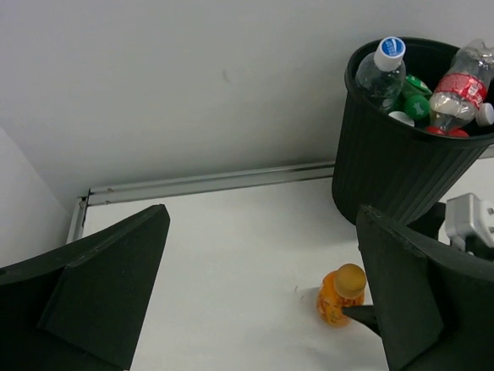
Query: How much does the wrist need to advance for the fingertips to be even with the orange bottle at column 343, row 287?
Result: In the gripper's forward direction, the gap from the tips to the orange bottle at column 343, row 287 measures 0.08 m.
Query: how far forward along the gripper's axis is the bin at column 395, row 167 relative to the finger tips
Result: In the pointing direction, the distance still to close between the jaws and the bin at column 395, row 167 is 0.22 m.
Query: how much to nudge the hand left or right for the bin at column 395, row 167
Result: The sideways correction needed to align the end effector with the bin at column 395, row 167 is 0.18 m right.
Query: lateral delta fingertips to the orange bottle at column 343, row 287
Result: The side offset from the fingertips to the orange bottle at column 343, row 287 works out to 0.10 m right.
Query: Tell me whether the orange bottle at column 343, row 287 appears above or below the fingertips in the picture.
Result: The orange bottle at column 343, row 287 appears below the fingertips in the picture.
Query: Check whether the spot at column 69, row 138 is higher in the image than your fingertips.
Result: Yes.
